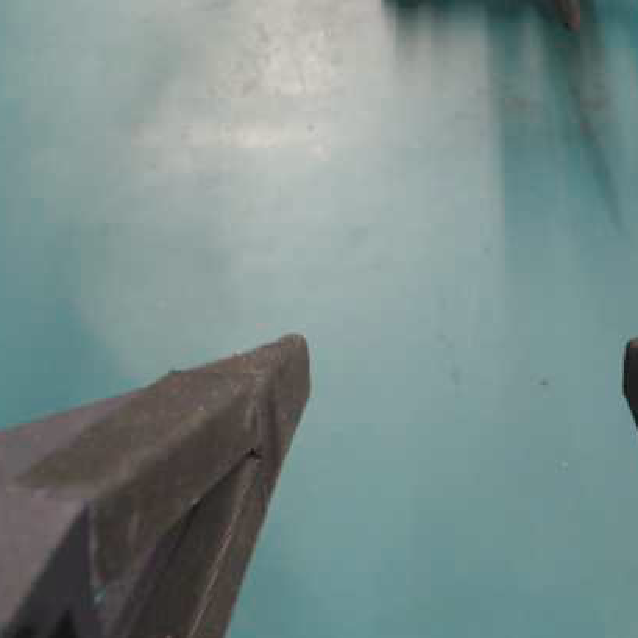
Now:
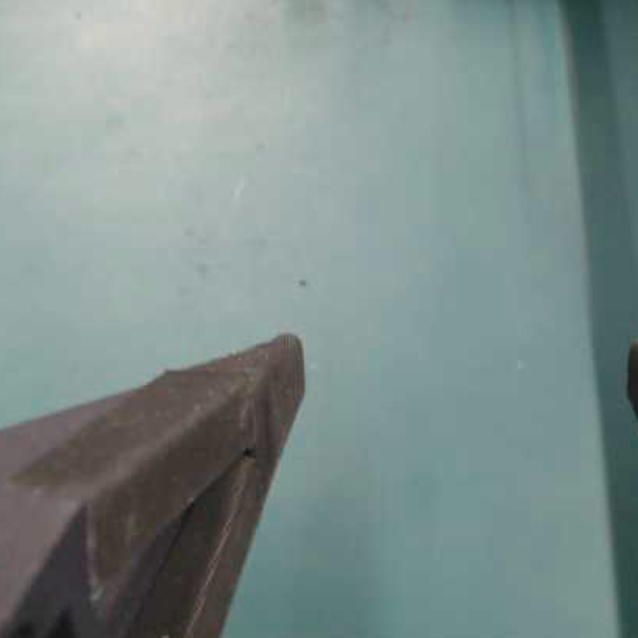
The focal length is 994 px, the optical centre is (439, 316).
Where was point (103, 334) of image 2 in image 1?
[377, 438]
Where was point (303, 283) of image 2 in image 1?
[540, 381]
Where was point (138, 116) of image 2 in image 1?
[375, 224]
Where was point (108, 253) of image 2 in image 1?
[370, 360]
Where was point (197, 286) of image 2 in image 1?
[449, 388]
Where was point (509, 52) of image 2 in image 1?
out of view
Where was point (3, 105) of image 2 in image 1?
[260, 221]
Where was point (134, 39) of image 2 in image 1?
[361, 147]
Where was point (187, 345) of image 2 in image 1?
[449, 445]
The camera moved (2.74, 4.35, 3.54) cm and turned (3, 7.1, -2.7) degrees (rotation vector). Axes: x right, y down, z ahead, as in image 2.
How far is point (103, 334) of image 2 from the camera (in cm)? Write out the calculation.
Match in image 1: (377, 438)
Lens distortion: small
With the camera's turn undone = (377, 438) rotated by (-3, -7.1, 2.7) degrees = (244, 488)
Shift in y = 488 - 334 = 154 px
Pixels from centre = 488 - 316 = 172 px
Depth = (focal length * move down - pixels from centre * move ahead) / shift = (994 * 4.35 - 172 * 3.54) / 154 = (4323.9 - 608.88) / 154 = 3715.02 / 154 = 24.1 cm
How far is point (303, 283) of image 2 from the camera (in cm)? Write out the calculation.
Match in image 1: (540, 381)
Lens distortion: small
With the camera's turn undone = (540, 381) rotated by (-3, -7.1, 2.7) degrees = (412, 435)
Shift in y = 435 - 283 = 152 px
Pixels from centre = 435 - 316 = 119 px
Depth = (focal length * move down - pixels from centre * move ahead) / shift = (994 * 4.35 - 119 * 3.54) / 152 = (4323.9 - 421.26) / 152 = 3902.64 / 152 = 25.7 cm
